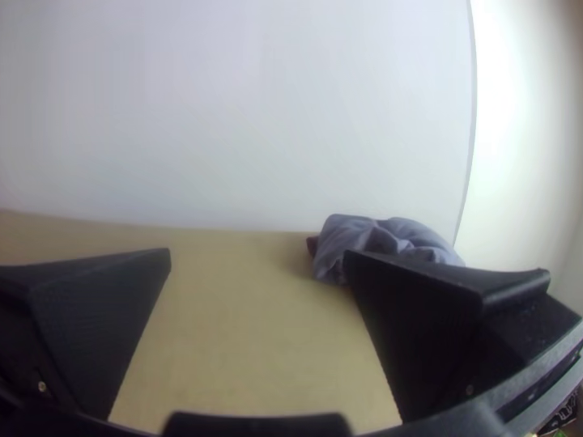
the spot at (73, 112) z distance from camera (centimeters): 57
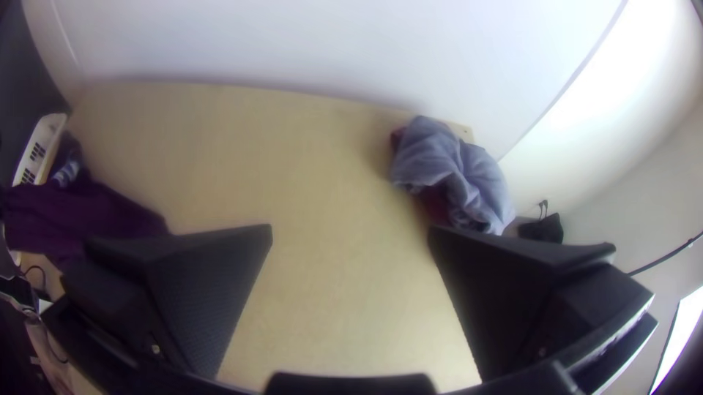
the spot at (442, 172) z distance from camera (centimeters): 36
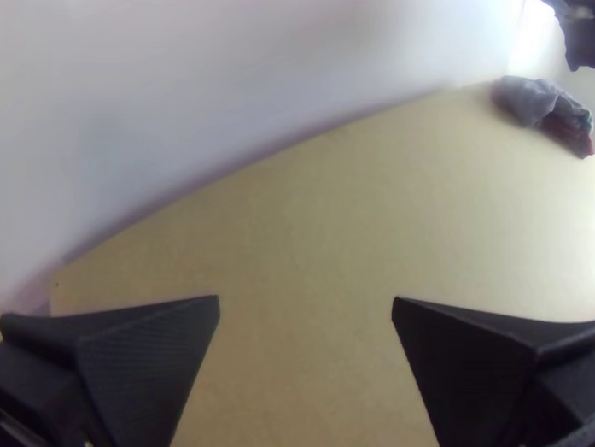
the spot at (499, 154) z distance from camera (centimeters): 45
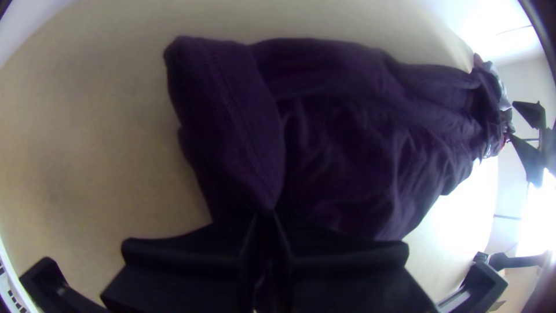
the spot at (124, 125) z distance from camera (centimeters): 10
